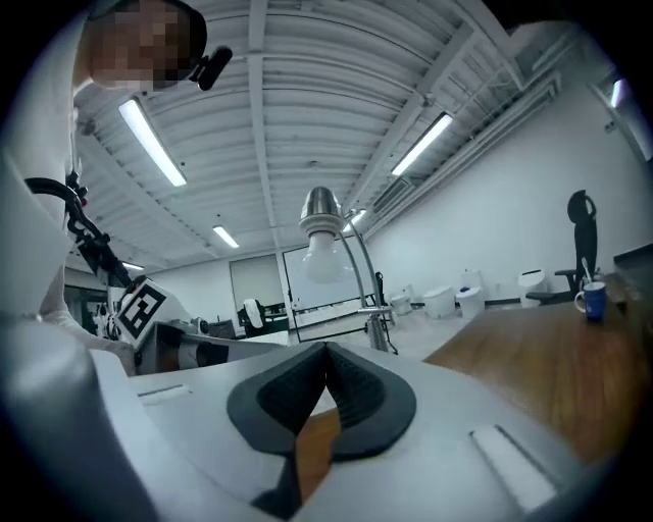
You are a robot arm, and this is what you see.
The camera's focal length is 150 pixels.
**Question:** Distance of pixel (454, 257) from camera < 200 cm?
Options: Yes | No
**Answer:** No

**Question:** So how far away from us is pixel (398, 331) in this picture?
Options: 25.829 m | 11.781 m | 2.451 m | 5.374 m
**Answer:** 2.451 m

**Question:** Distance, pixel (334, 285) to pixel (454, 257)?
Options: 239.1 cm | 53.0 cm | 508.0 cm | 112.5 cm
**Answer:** 239.1 cm

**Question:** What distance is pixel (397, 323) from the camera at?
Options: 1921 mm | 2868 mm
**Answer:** 2868 mm

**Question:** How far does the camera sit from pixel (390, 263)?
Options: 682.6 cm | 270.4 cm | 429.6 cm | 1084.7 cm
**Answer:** 429.6 cm

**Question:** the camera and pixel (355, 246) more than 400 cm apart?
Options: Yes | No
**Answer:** No

